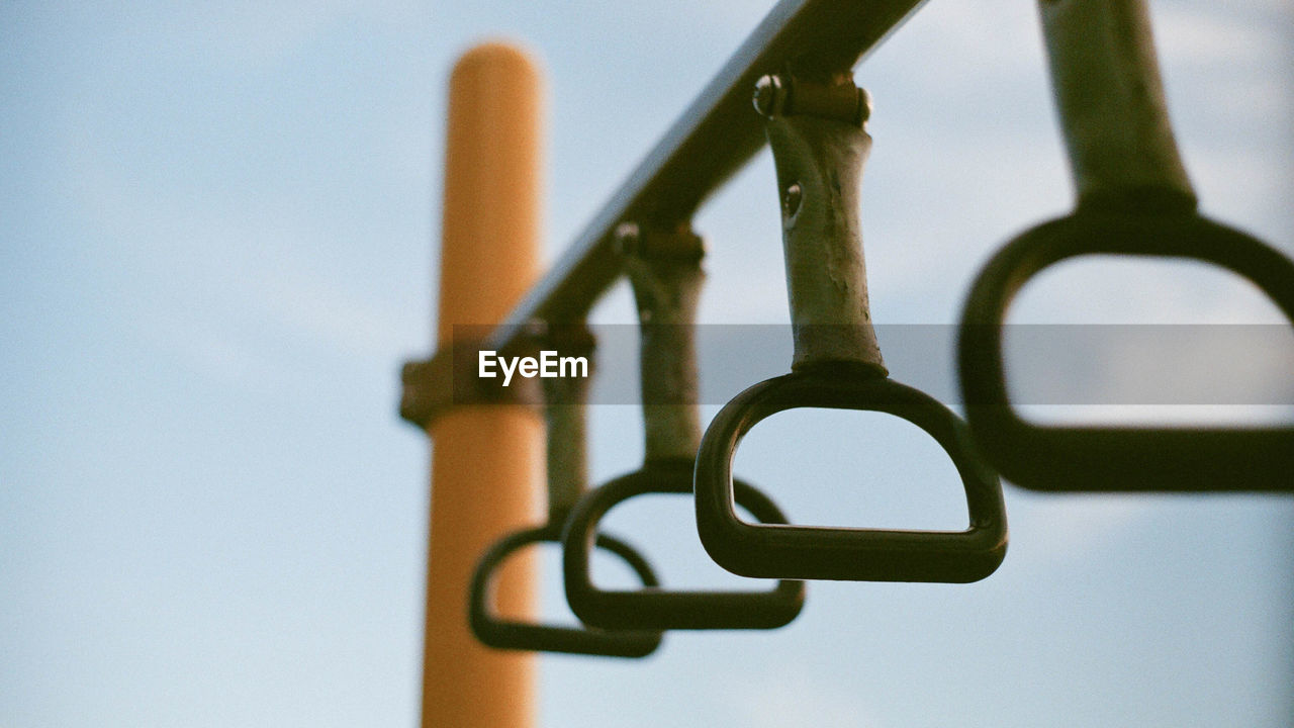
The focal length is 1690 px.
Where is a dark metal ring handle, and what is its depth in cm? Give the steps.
Pixel: (836, 540)
Edge pixels: (697, 468), (1004, 520)
Size in the image = sqrt((1004 - 697)^2 + (520 - 468)^2) = 311 px
True size: about 16.2 cm
Depth = focal length * true size / size in the image = 1690 * 16.2 / 311 = 88.0 cm
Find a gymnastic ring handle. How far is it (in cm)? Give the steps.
Pixel: (665, 599)
Edge pixels: (562, 537), (803, 607)
Size in the image = sqrt((803 - 562)^2 + (607 - 537)^2) = 251 px
True size: about 15.8 cm
Depth = focal length * true size / size in the image = 1690 * 15.8 / 251 = 106.4 cm
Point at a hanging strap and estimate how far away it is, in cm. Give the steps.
Pixel: (666, 457)
Edge pixels: (659, 232), (674, 628)
Size in the image = sqrt((674 - 659)^2 + (628 - 232)^2) = 396 px
True size: about 27.2 cm
Depth = focal length * true size / size in the image = 1690 * 27.2 / 396 = 116.1 cm
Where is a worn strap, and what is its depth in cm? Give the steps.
Pixel: (825, 238)
Edge pixels: (801, 84), (837, 362)
Size in the image = sqrt((837 - 801)^2 + (362 - 84)^2) = 280 px
True size: about 15.7 cm
Depth = focal length * true size / size in the image = 1690 * 15.7 / 280 = 94.8 cm
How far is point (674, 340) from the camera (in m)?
1.180
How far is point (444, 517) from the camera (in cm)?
167.4
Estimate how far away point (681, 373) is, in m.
1.172
